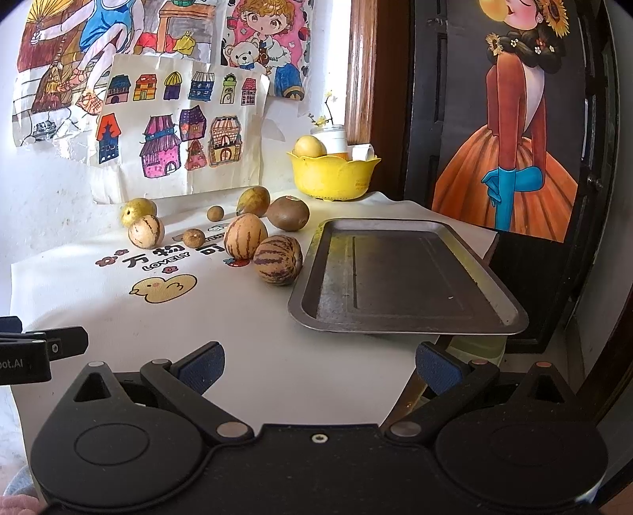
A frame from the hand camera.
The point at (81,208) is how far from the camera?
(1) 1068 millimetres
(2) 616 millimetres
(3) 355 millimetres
(3)

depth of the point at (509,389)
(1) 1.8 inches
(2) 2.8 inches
(2)

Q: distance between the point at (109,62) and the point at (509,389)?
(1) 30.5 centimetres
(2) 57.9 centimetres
(2)

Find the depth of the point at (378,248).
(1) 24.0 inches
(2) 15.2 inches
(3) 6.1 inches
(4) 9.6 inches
(2)

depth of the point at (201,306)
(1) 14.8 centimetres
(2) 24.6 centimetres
(2)

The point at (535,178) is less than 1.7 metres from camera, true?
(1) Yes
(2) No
(1)

